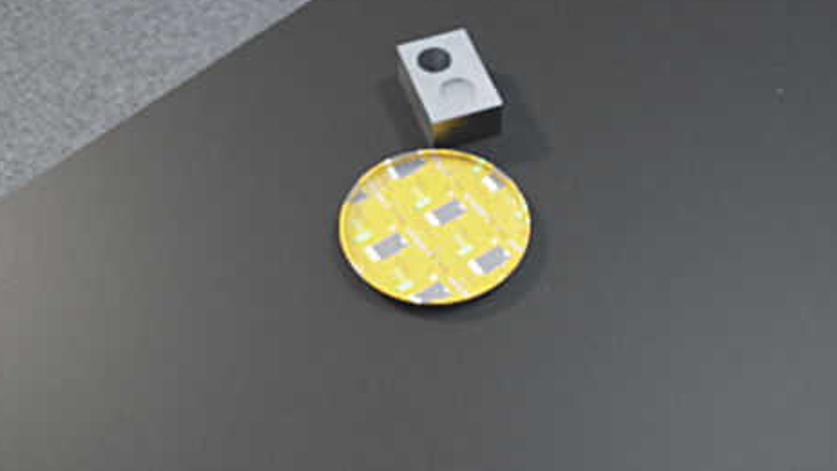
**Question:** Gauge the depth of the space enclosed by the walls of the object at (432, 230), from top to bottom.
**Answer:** 9 millimetres.

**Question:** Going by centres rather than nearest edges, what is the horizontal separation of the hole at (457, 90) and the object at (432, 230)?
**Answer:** 105 millimetres.

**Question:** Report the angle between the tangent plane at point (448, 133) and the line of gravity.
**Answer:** 0 degrees.

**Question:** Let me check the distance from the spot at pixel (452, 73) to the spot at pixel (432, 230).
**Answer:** 126 millimetres.

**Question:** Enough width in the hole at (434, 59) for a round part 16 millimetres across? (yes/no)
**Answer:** Yes.

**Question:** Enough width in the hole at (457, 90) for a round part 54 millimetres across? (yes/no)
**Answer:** No.

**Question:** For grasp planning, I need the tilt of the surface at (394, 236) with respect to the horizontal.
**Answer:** 0 degrees.

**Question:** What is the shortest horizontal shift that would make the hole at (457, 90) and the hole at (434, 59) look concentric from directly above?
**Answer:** 36 millimetres.

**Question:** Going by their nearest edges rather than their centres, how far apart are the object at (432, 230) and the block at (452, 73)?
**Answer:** 7 millimetres.

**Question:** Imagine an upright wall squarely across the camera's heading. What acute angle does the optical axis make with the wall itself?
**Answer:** 36 degrees.

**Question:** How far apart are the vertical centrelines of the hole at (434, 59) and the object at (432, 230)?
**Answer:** 135 millimetres.

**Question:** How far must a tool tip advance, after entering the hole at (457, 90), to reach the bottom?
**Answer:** 3 millimetres.

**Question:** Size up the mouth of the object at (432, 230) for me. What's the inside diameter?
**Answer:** 128 millimetres.

